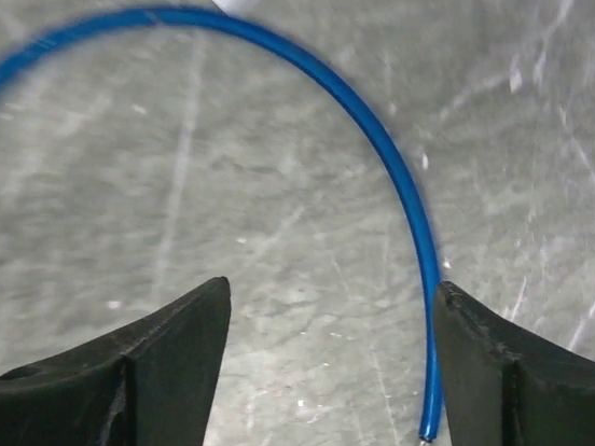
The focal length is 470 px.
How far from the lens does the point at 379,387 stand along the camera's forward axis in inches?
12.01

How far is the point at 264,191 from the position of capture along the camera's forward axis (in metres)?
0.310

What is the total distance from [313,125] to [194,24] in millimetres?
100

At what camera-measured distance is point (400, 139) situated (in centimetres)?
29.5

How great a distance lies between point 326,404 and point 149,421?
0.241 metres

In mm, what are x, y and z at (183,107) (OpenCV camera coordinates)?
(-73, -75, 316)

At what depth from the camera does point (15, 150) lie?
335 millimetres

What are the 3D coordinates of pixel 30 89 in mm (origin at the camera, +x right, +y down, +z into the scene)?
(-175, -88, 331)

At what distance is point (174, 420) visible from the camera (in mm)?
103

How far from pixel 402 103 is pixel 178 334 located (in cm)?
23.3

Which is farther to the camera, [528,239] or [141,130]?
[141,130]

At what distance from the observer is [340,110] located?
300mm

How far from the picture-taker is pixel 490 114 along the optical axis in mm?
286

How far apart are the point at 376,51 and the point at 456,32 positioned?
0.052 m

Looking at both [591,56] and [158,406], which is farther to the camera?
[591,56]

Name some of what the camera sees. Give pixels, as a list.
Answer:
- blue cable [316, 71]

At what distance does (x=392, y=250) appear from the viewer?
29.9 cm

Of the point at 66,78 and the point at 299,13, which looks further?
the point at 66,78
